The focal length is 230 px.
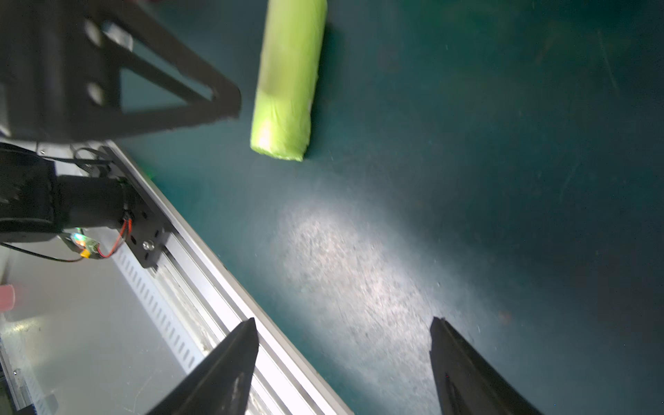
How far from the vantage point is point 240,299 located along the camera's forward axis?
0.843 feet

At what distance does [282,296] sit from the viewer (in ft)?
0.79

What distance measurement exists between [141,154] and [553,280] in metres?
0.48

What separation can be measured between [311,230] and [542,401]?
20.6 centimetres

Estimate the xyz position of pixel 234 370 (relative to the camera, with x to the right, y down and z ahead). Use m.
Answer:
(-0.034, 0.052, 0.078)

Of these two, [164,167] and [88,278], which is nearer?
[164,167]

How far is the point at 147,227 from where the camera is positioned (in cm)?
30.5

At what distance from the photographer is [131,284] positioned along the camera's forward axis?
13.12 inches

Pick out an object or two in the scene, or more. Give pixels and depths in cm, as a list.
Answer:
- metal rail (201, 273): 28.1 cm
- roll (287, 82): 19.4 cm

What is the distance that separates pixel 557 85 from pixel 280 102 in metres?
0.20

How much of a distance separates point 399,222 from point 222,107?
0.494 ft

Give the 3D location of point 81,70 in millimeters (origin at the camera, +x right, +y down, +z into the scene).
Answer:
(-101, -50, 92)

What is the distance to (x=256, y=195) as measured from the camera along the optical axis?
0.26 meters

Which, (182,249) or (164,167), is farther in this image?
(164,167)

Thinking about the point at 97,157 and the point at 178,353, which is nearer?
the point at 178,353

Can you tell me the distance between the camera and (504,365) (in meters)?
0.17

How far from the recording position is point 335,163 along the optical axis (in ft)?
0.72

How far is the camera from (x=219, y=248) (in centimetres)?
27.5
